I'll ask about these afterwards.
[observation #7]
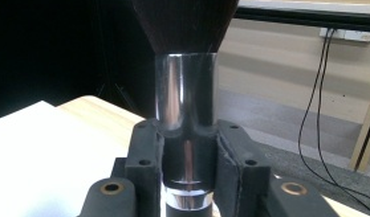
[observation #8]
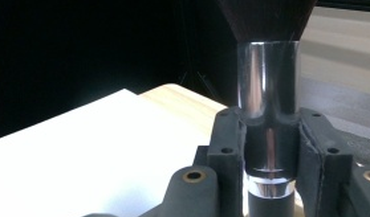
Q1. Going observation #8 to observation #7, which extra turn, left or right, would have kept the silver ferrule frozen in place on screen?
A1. left

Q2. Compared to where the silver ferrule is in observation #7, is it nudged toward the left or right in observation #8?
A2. right

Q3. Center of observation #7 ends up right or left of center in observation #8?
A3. right

